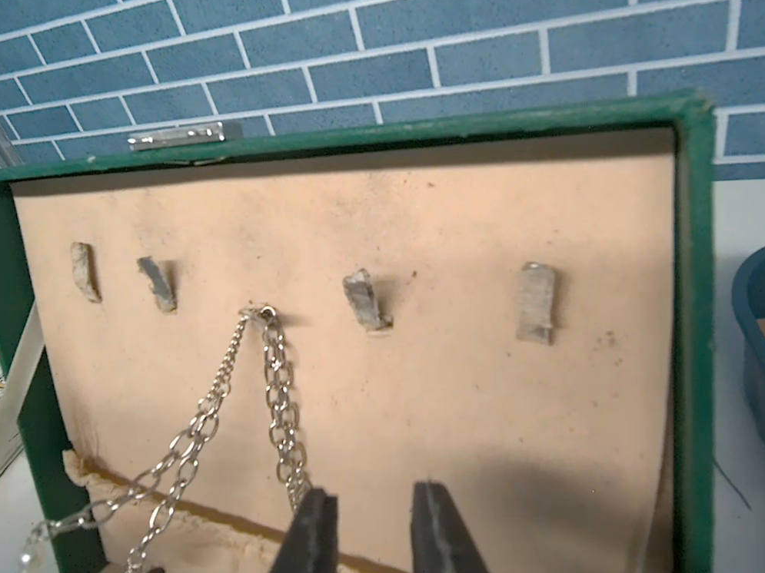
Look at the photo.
Say how the jaws should travel, in their own frame, to arrive at the box at [434, 140]. Give it in centimetres. Just the number. Use signs: + is right and down and forward. +1.6, -4.7, +5.3
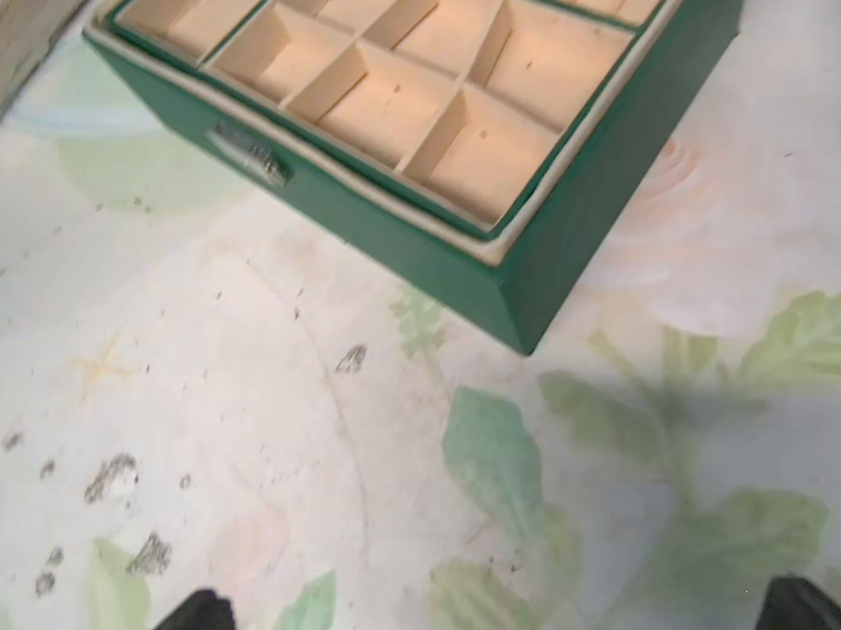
Say how the jaws should travel, in their own frame, to arrive at the box at [433, 27]. Give it in centimetres. Just the number. Positive means right and down and forward. -2.3, -6.5, +19.5
